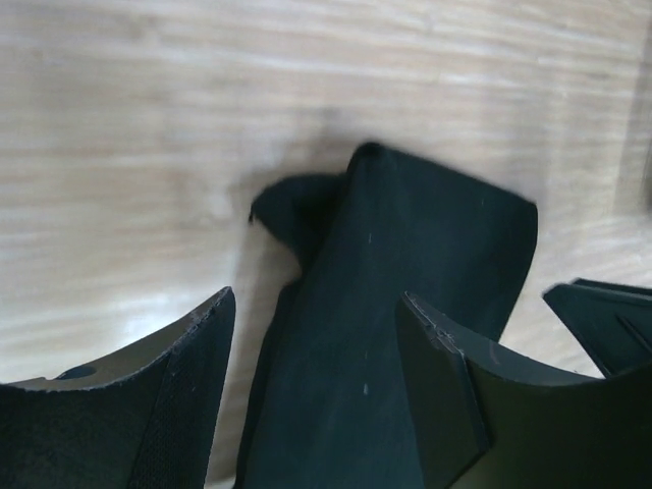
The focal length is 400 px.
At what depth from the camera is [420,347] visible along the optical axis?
111 millimetres

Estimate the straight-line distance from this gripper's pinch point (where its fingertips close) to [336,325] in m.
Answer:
0.088

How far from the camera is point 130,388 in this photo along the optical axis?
65 mm

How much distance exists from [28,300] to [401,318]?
150 millimetres

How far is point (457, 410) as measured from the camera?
82mm

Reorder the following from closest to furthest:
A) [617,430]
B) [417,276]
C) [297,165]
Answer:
[617,430] → [297,165] → [417,276]

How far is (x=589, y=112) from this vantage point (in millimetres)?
305

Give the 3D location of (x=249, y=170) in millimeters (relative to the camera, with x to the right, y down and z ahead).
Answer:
(-38, -37, 193)

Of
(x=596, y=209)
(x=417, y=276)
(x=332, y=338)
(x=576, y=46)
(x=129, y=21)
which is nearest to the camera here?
(x=129, y=21)

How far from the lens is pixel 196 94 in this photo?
174 mm

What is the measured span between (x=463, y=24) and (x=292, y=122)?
12.3 cm

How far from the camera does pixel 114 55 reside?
0.516 feet

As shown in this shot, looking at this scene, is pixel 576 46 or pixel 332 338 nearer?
pixel 332 338

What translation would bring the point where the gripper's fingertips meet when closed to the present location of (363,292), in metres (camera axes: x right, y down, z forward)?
(0.025, 0.009, 0.087)

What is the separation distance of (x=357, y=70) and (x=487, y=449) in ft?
0.618

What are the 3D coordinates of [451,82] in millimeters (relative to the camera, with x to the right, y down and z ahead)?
(75, -98, 238)

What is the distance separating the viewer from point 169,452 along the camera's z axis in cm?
8.2

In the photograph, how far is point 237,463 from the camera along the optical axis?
8.90 inches

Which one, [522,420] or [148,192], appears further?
[148,192]

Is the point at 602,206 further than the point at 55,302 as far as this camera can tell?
Yes

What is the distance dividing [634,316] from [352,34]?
20.0 centimetres

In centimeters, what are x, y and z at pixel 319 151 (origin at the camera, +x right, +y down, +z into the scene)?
(-0.4, -5.0, 20.8)

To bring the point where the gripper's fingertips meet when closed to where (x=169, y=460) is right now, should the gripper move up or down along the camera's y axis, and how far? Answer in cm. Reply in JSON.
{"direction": "down", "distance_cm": 2.6}

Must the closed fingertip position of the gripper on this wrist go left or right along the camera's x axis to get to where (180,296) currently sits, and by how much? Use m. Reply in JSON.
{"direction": "left", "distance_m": 0.067}

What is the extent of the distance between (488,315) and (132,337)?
241 mm

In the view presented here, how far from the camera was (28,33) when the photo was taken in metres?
0.144

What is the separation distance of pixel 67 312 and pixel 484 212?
248mm
